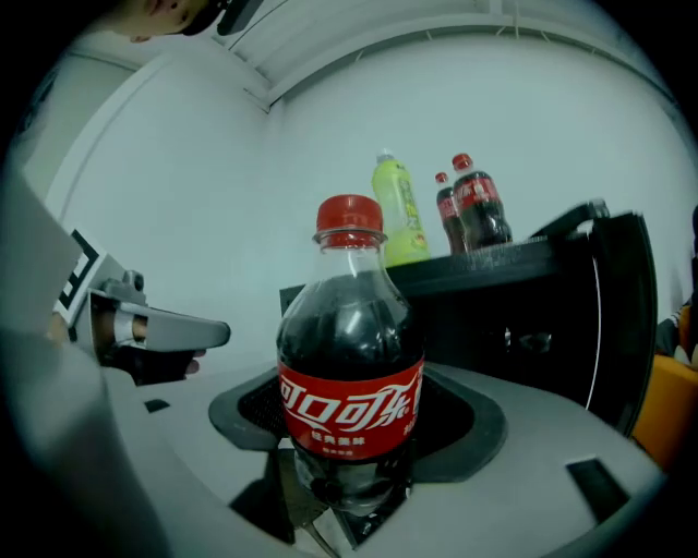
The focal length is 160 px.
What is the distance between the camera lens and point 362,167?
63.1 centimetres

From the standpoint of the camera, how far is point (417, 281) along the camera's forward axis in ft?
0.490

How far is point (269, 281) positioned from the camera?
0.819 m

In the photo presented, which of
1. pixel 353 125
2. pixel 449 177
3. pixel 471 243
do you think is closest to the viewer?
pixel 471 243

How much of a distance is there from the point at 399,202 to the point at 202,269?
0.754 meters

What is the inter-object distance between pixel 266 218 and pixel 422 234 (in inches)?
36.14

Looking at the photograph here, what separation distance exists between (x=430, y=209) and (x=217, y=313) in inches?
36.05

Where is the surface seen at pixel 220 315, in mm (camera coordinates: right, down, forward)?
(-550, 155, 573)

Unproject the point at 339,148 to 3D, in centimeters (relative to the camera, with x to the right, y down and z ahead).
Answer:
(-6.0, -64.4, 68.5)

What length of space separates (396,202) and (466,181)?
98 millimetres

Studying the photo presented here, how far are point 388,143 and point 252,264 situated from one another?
0.858 metres

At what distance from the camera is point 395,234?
0.699 ft

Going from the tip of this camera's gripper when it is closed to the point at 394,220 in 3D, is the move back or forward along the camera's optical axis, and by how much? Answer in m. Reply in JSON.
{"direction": "forward", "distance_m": 0.107}

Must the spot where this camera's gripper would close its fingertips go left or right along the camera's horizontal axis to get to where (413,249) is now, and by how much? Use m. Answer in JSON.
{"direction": "right", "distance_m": 0.087}

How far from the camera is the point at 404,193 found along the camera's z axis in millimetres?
215

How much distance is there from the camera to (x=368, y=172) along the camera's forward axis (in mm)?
621

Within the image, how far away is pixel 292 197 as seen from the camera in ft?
2.599

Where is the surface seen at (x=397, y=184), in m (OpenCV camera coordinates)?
(0.066, -0.137, 0.215)

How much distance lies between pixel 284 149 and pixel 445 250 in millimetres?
1129

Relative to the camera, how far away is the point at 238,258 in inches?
27.18

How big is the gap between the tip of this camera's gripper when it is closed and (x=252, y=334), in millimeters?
768

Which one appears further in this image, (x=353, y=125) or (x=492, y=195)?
(x=353, y=125)

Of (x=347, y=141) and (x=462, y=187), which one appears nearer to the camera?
(x=462, y=187)

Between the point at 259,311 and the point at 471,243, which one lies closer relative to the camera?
the point at 471,243

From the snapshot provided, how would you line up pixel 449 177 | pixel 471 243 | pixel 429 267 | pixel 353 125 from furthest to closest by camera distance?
1. pixel 353 125
2. pixel 449 177
3. pixel 471 243
4. pixel 429 267

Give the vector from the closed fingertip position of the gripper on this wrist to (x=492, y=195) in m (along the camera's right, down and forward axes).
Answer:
(0.183, -0.157, 0.048)

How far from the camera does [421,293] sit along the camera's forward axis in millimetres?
148
